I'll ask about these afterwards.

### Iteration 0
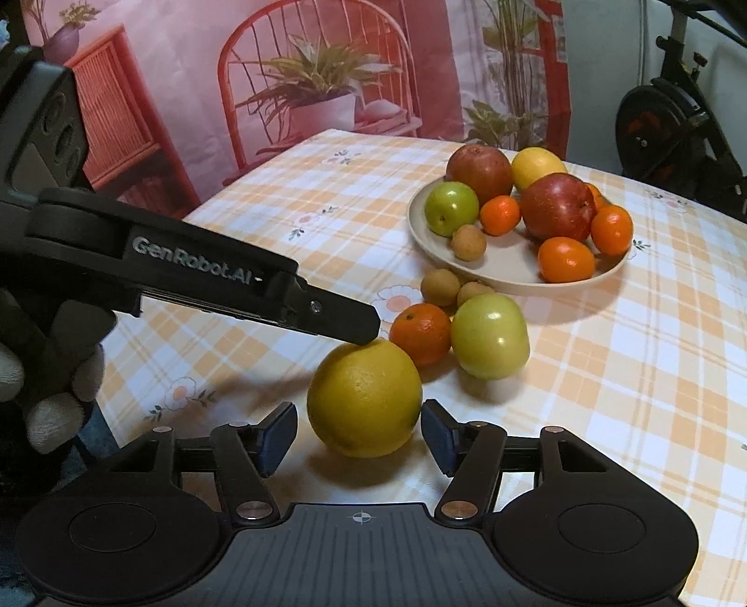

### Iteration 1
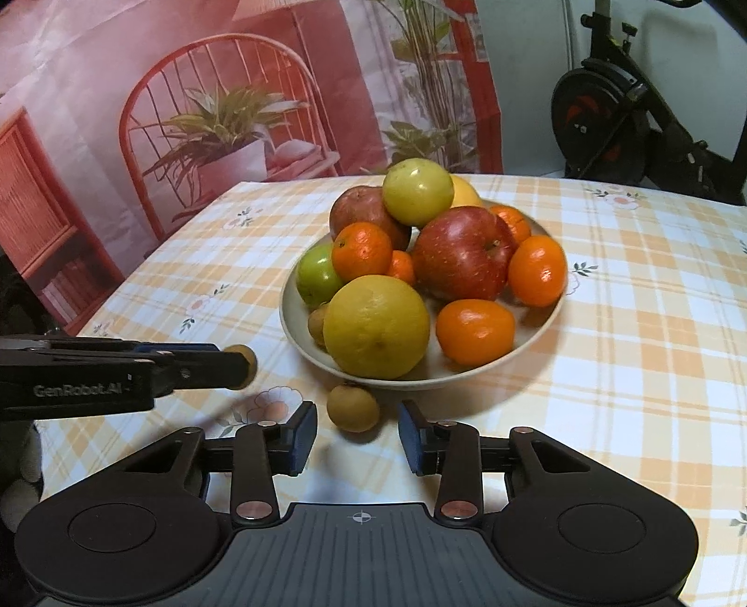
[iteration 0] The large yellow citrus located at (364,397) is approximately 1.9 inches in width.
